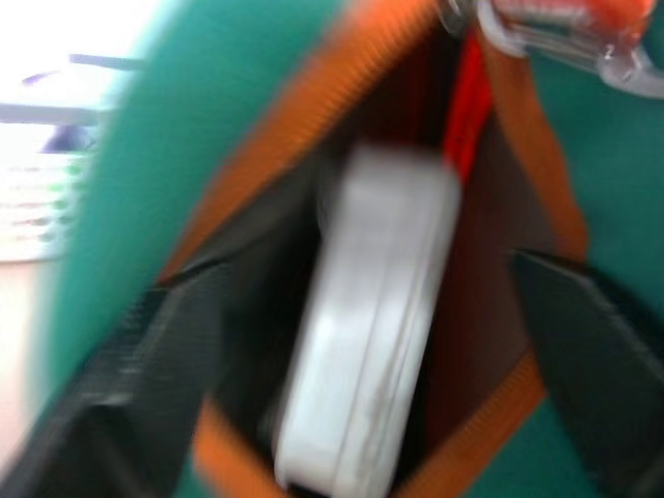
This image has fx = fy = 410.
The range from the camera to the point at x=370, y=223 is ten centimetres.
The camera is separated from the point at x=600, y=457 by seven centimetres.
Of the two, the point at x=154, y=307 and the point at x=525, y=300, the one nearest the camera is the point at x=154, y=307.
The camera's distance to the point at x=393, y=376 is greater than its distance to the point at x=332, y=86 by two centimetres.
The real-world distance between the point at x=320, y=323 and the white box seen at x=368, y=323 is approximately one centimetre.
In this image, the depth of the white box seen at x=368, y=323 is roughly ten centimetres.
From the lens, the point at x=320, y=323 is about ten centimetres away.
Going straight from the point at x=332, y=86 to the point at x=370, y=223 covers four centimetres.
